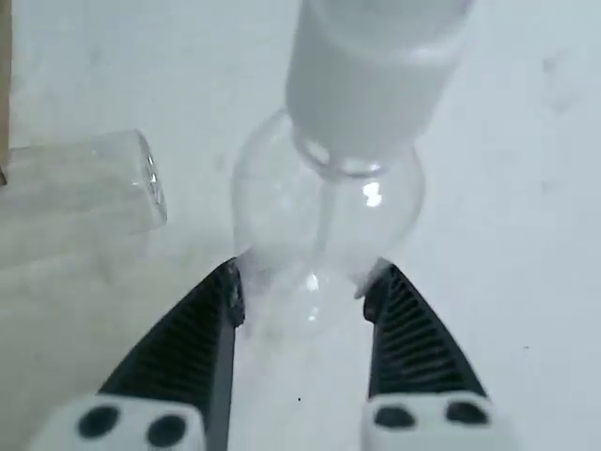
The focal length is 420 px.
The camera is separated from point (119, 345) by 18.8cm.
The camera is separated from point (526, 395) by 24.4cm.
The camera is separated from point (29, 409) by 16.8cm.
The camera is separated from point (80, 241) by 20.7cm.
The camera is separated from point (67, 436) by 6.8cm.
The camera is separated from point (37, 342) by 18.0cm.
